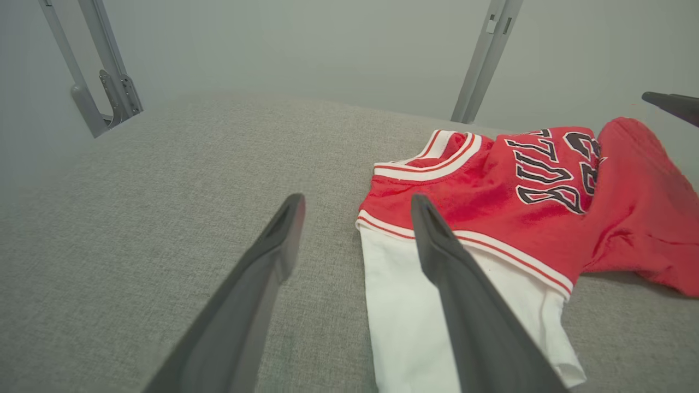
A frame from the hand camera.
Between the point at (615, 202) and the point at (333, 136), which is nearer the lens?

The point at (615, 202)

is the point at (618, 181) nearer to camera compared to the point at (557, 241)

No

Who is nearer to the camera, the point at (367, 269) or the point at (421, 149)?

The point at (367, 269)

distance camera the point at (242, 295)
Measure in cm.

Approximately 6.4 centimetres

Length of the straight line joining the point at (421, 149) and the point at (615, 202) (cm)?

Approximately 18.6 centimetres

